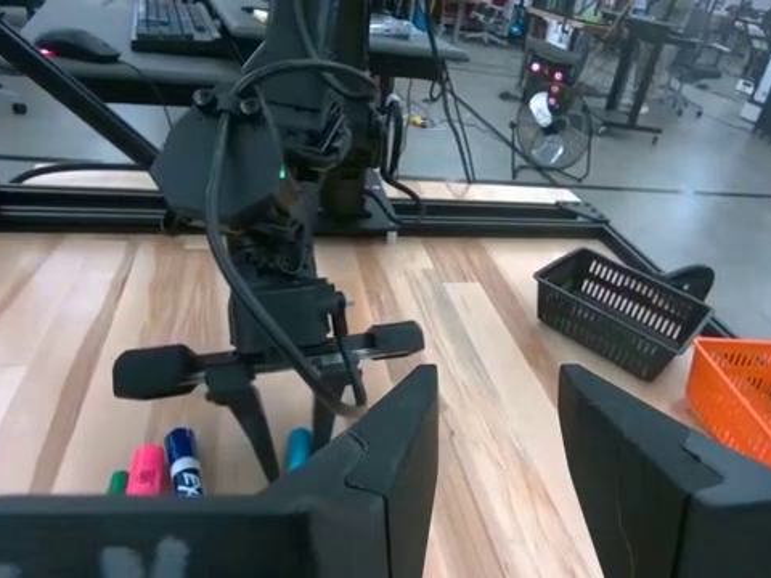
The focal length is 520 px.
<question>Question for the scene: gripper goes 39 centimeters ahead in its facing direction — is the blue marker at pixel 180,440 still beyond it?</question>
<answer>no</answer>
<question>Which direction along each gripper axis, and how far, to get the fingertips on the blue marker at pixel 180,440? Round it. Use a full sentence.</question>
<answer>Move the gripper 18 centimeters to the left, 15 centimeters down and 18 centimeters forward.</answer>
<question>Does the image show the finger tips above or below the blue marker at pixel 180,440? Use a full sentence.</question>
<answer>In the image, the finger tips are above the blue marker at pixel 180,440.</answer>
